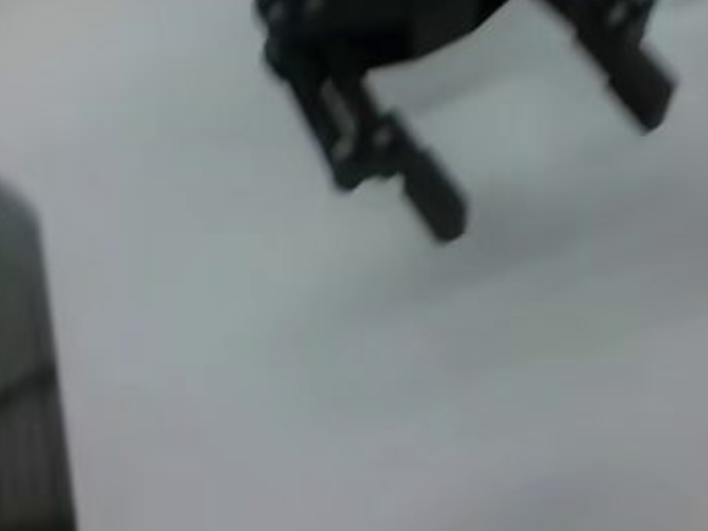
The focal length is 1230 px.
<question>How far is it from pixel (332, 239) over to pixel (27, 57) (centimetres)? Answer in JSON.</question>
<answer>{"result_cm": 19.5}</answer>
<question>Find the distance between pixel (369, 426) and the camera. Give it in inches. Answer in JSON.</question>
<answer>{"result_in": 15.6}</answer>
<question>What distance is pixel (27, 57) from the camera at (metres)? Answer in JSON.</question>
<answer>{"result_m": 0.555}</answer>
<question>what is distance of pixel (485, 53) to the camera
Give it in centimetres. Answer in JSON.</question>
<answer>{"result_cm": 48.3}</answer>
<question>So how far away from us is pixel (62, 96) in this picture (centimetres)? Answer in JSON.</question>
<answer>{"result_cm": 53.2}</answer>
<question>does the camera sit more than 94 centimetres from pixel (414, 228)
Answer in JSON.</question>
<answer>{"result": false}</answer>
